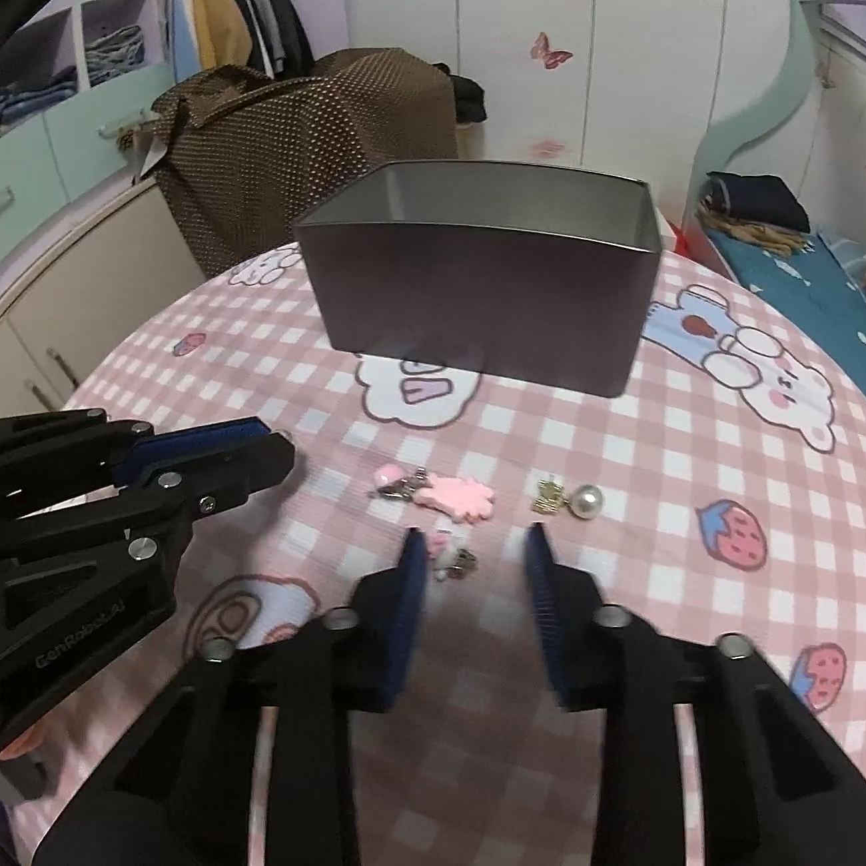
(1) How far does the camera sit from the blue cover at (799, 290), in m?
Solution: 0.76 m
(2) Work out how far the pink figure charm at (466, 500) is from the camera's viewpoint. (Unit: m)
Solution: 0.13 m
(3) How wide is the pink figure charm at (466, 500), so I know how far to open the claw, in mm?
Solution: 14 mm
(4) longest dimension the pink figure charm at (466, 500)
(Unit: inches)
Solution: 1 in
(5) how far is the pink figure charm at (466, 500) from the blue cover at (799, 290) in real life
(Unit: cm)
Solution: 113 cm
